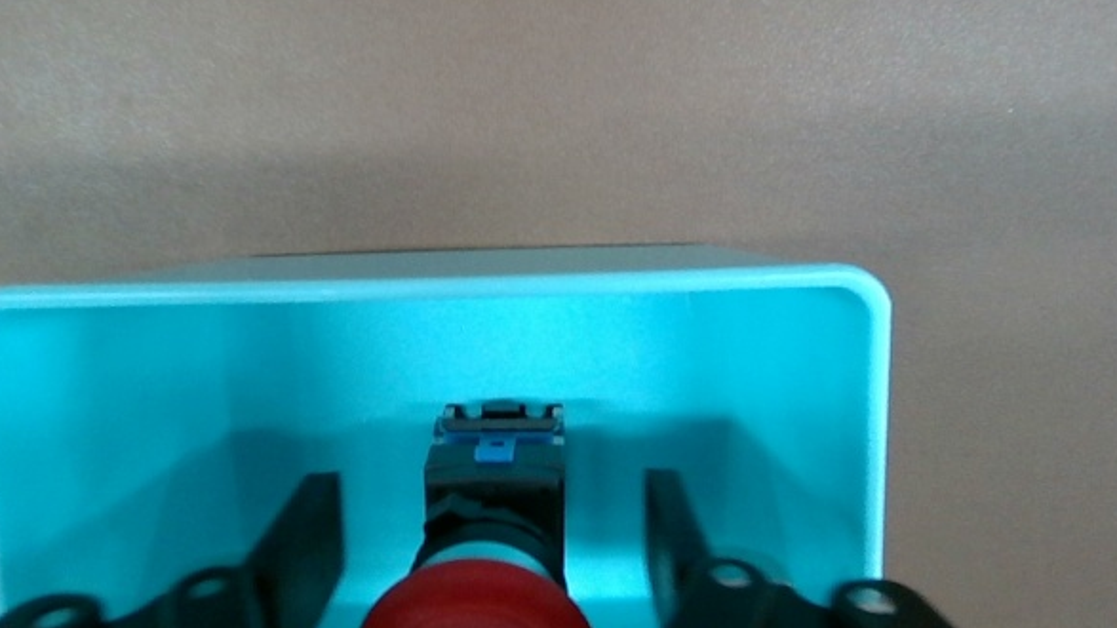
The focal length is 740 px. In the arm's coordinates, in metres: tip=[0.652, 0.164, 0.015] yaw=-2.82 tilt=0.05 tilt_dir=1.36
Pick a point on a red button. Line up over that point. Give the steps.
Red button: at (480, 627)
Where the gripper would land: (502, 459)
Gap right in the picture ≈ 0.003 m
Gap up in the picture ≈ 0.012 m (measured in the arm's xy plane; from this camera angle, the point appears below the landing spot)
Picture right, in the arm's axes = (cos(yaw), sin(yaw)) = (cos(-2.82), sin(-2.82)) = (-0.949, -0.316)
Picture up, in the arm's axes = (-sin(yaw), cos(yaw)) = (0.316, -0.949)
Move = gap right × picture right + gap up × picture up = 0.003 × (-0.949, -0.316) + 0.012 × (0.316, -0.949) = (0.001, -0.012) m
New position = tip + move = (0.652, 0.164) + (0.001, -0.012) = (0.653, 0.152) m
Distance to move = √(0.001² + (-0.012)²) = 0.012 m
Already lined up (within 0.02 m)? 0.012 < 0.02, so yes
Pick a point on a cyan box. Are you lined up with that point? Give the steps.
Cyan box: at (155, 389)
Where the gripper would land: (502, 459)
Gap right in the picture ≈ -0.071 m
Gap up in the picture ≈ 0.030 m
Picture right, in the arm's axes = (cos(yaw), sin(yaw)) = (cos(-2.82), sin(-2.82)) = (-0.949, -0.316)
Picture up, in the arm's axes = (-sin(yaw), cos(yaw)) = (0.316, -0.949)
Move = gap right × picture right + gap up × picture up = -0.071 × (-0.949, -0.316) + 0.030 × (0.316, -0.949) = (0.077, -0.006) m
New position = tip + move = (0.652, 0.164) + (0.077, -0.006) = (0.729, 0.158) m
Distance to move = √(0.077² + (-0.006)²) = 0.077 m
Lined up (within 0.02 m)? 0.077 ≥ 0.02, so no
